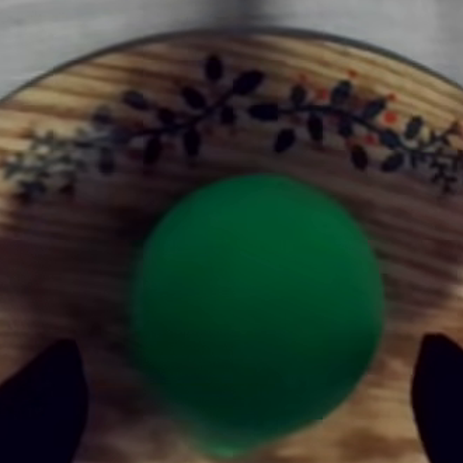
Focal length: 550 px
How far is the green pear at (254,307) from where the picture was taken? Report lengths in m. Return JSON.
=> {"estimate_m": 0.112}
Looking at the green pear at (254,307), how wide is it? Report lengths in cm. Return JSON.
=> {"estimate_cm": 6.3}
